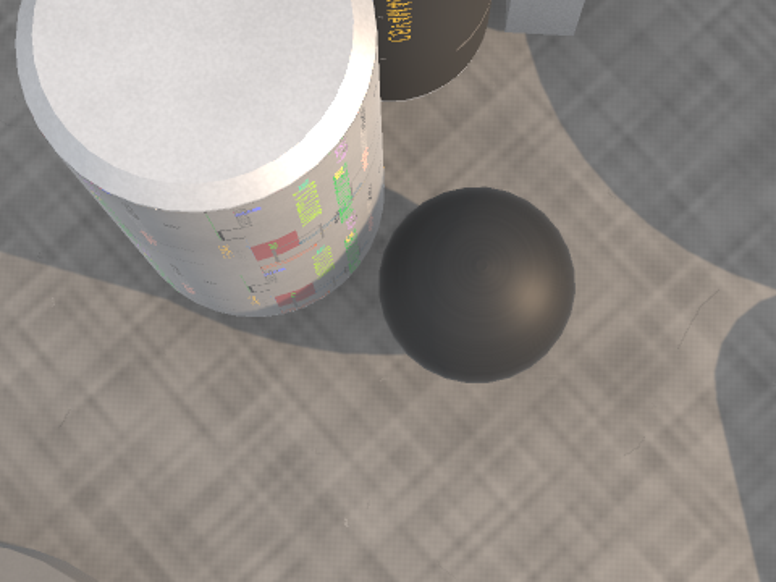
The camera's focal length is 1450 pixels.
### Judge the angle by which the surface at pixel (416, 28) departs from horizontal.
approximately 90°

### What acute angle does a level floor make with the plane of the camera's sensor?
approximately 11°

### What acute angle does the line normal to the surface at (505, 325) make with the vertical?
approximately 37°

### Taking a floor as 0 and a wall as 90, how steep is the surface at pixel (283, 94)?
approximately 0°

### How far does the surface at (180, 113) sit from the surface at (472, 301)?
approximately 96 millimetres

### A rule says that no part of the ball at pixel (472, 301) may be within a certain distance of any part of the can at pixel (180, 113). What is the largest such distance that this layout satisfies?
approximately 6 millimetres

